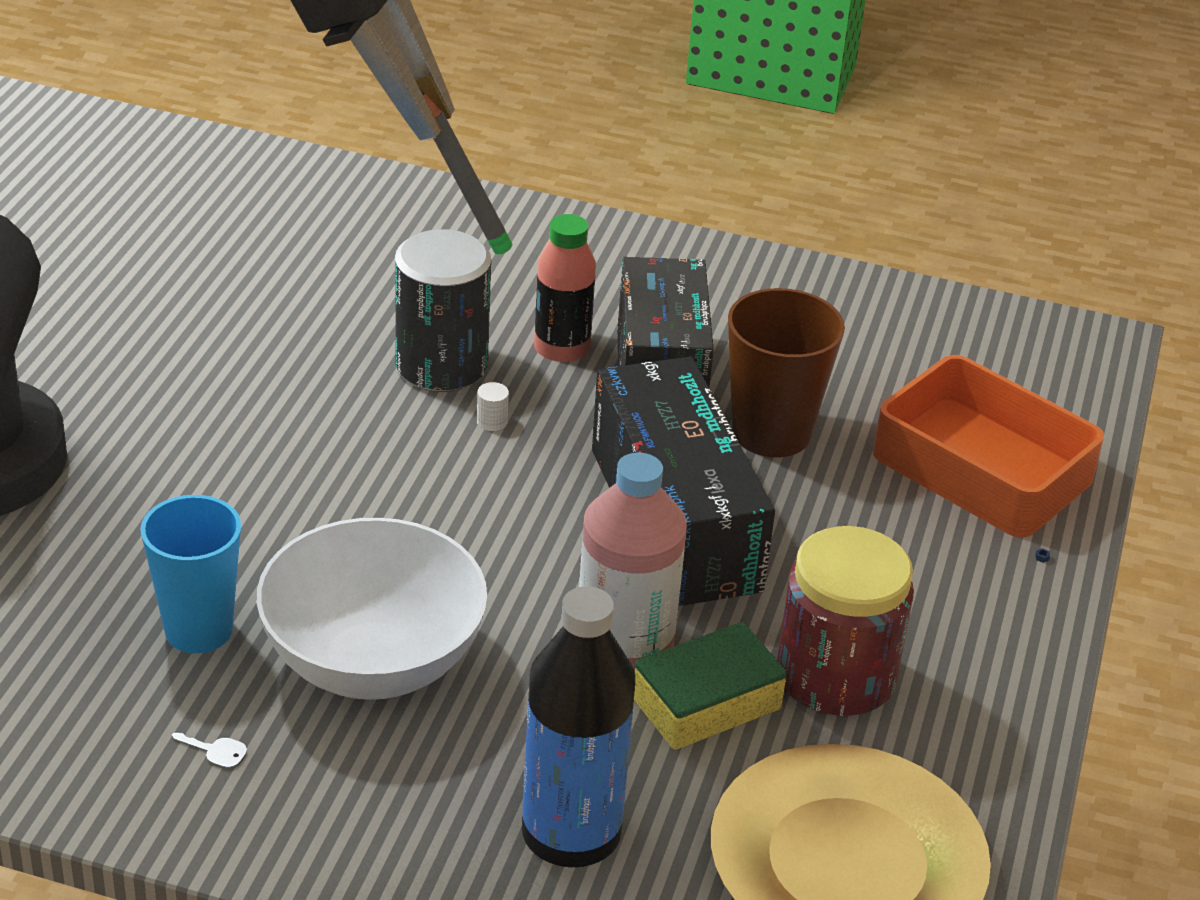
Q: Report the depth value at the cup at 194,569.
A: The picture puts the cup at 194,569 at a depth of 1.49 metres.
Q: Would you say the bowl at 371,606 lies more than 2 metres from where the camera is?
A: no
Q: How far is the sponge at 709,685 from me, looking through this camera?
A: The sponge at 709,685 is at a depth of 1.50 metres.
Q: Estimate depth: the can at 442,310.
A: The depth of the can at 442,310 is 1.73 metres.
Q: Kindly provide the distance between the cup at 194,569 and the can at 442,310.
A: The real-world distance between the cup at 194,569 and the can at 442,310 is approximately 0.34 metres.
